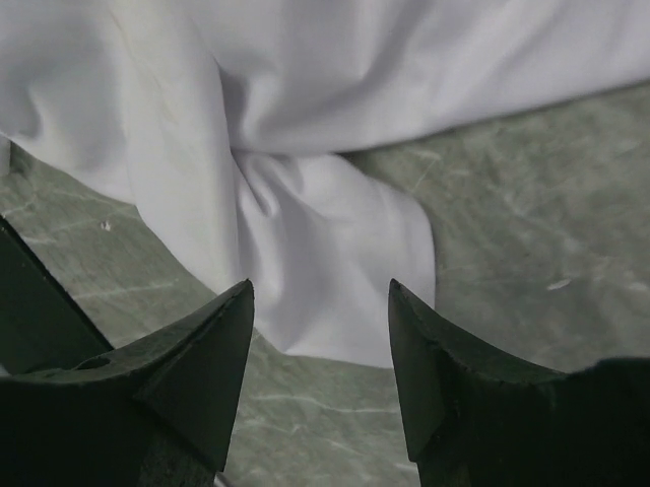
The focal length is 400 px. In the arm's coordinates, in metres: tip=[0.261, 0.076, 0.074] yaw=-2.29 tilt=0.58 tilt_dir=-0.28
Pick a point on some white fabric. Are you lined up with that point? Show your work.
White fabric: at (297, 208)
Going straight down, the gripper lands at: (352, 242)
Offset right in the picture ≈ -0.021 m
Offset up in the picture ≈ 0.021 m
Picture right, in the arm's axes = (cos(yaw), sin(yaw)) = (cos(-2.29), sin(-2.29)) = (-0.659, -0.752)
Picture up, in the arm's axes = (-sin(yaw), cos(yaw)) = (0.752, -0.659)
Move = offset right × picture right + offset up × picture up = -0.021 × (-0.659, -0.752) + 0.021 × (0.752, -0.659) = (0.030, 0.002) m
New position = tip + move = (0.261, 0.076) + (0.030, 0.002) = (0.291, 0.078) m
Distance to move = √(0.030² + 0.002²) = 0.030 m
Lined up (within 0.02 m)? 0.030 ≥ 0.02, so no
